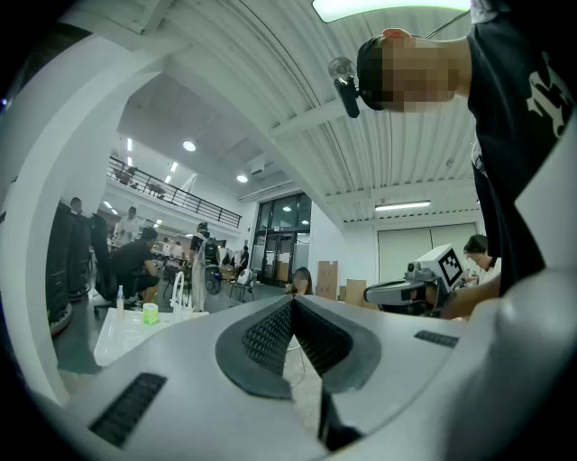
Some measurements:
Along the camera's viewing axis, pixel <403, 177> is 77 in out.
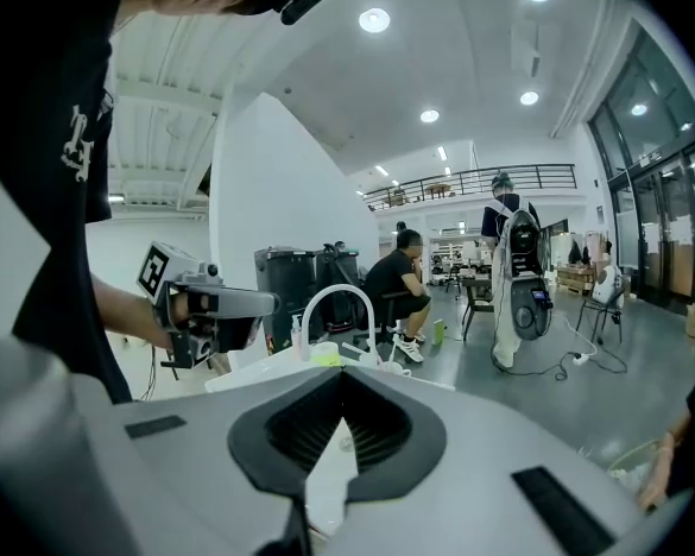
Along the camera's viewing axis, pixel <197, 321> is 7 in out.
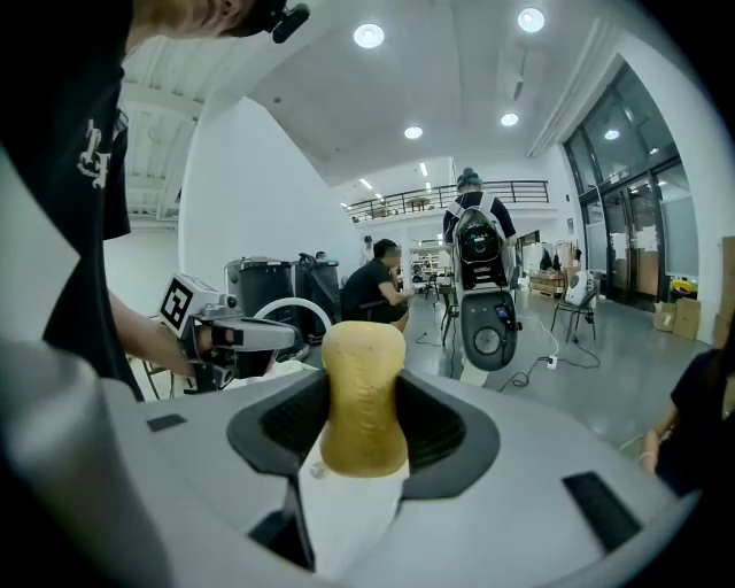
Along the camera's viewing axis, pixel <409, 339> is 81 in out.
